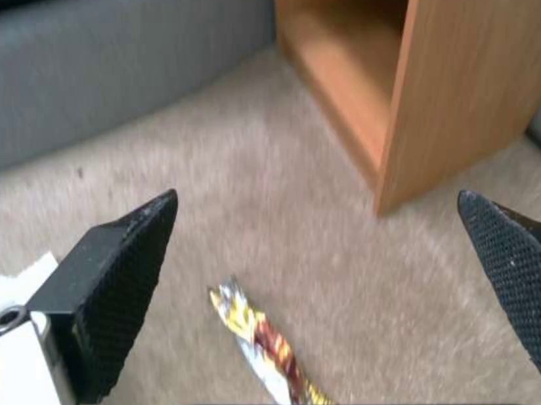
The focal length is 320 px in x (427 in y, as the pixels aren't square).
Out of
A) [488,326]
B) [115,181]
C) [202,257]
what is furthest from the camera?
[115,181]

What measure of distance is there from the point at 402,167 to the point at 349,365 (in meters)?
0.213

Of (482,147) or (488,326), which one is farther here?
(482,147)

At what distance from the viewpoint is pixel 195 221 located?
0.524 meters

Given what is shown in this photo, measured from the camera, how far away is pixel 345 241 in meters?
0.474

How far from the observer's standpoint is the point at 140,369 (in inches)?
16.42

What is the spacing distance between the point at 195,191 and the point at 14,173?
36.2 centimetres

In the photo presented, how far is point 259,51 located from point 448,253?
521 millimetres

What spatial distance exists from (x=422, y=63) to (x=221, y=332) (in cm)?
34.8

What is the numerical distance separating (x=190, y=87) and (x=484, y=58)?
532mm

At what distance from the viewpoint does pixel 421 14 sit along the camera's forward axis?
11.77 inches

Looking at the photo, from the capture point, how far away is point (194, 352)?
41.9 centimetres

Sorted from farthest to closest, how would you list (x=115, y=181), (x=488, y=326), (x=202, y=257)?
(x=115, y=181) → (x=202, y=257) → (x=488, y=326)

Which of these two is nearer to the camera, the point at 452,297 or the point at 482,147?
the point at 452,297

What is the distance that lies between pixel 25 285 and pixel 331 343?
45.2 centimetres

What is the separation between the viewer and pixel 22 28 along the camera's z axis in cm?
51.8

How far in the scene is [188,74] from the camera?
66.2cm

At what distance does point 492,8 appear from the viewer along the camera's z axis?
1.075 feet

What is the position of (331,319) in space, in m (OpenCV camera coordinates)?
(0.081, 0.116, 0.419)

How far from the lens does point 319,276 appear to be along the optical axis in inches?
17.76

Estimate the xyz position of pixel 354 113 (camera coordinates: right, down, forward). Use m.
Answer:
(0.136, -0.109, 0.511)

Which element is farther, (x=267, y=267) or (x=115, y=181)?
(x=115, y=181)

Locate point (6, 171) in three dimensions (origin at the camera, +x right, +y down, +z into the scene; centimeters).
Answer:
(-49.9, -4.5, 63.0)
